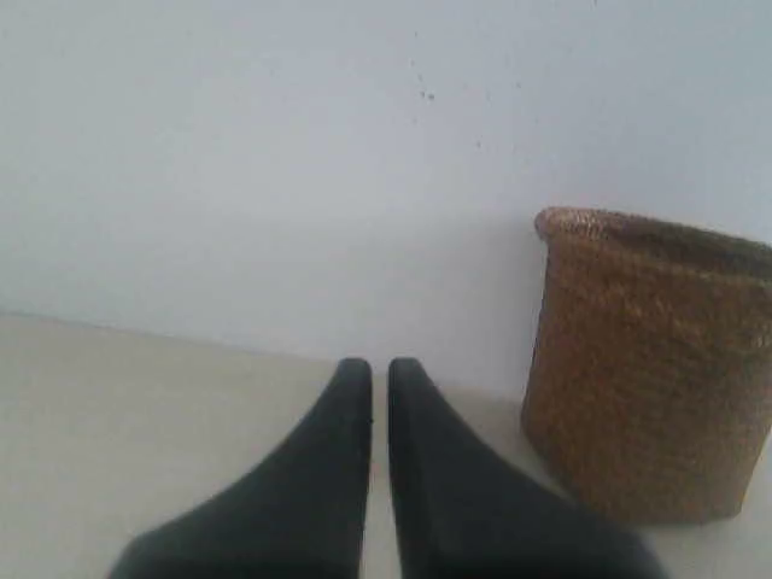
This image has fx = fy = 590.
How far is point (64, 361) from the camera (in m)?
0.606
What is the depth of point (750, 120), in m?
0.598
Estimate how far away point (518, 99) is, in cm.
59.6
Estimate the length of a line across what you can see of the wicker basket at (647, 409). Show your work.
Real span ≈ 29.7 cm
Edge pixels: (639, 521), (660, 223)
Span in the image = √((660 - 639)² + (521 - 223)²) = 299 px
